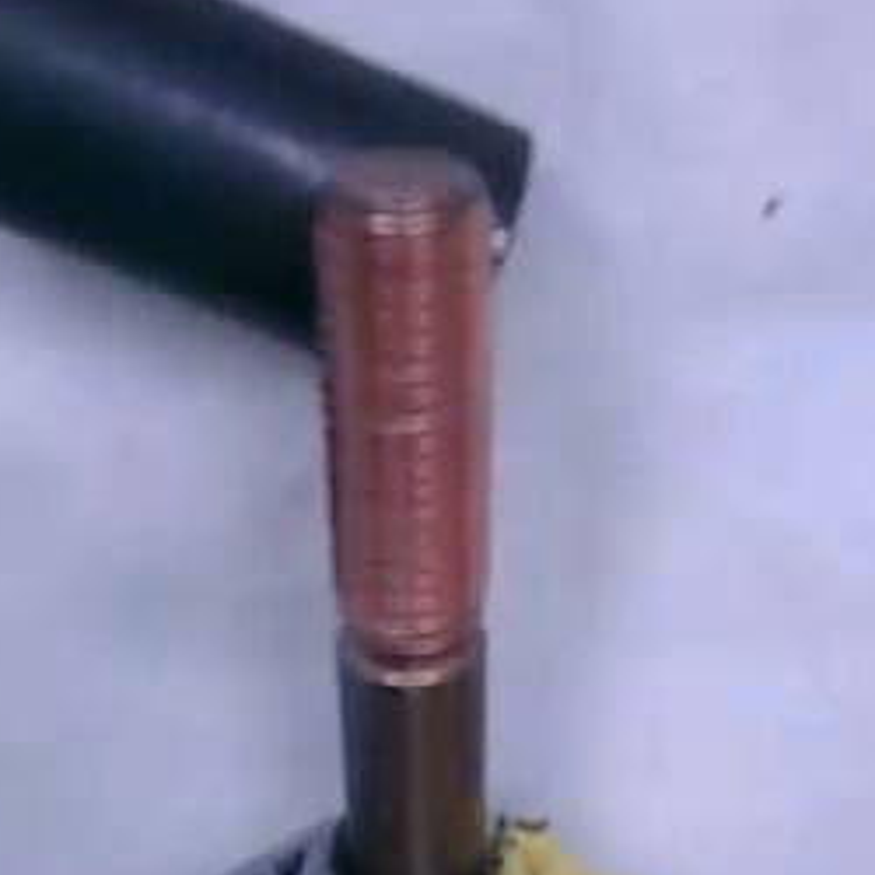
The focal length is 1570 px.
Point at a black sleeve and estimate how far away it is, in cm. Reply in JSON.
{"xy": [141, 103], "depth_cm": 9.5}
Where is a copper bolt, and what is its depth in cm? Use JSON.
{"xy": [404, 491], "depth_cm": 9.8}
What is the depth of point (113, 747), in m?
0.128
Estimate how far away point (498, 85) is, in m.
0.108
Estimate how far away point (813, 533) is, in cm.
12.3
